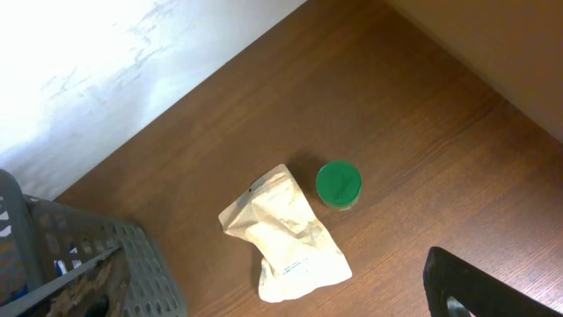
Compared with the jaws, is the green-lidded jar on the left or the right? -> right
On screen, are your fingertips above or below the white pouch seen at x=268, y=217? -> below
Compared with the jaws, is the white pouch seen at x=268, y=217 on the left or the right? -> left
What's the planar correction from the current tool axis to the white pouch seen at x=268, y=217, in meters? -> 0.019m left, 0.213m down
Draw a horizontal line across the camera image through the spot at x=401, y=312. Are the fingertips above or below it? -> above
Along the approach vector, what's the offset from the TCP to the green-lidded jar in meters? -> 0.294m
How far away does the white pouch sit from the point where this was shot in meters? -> 0.471m
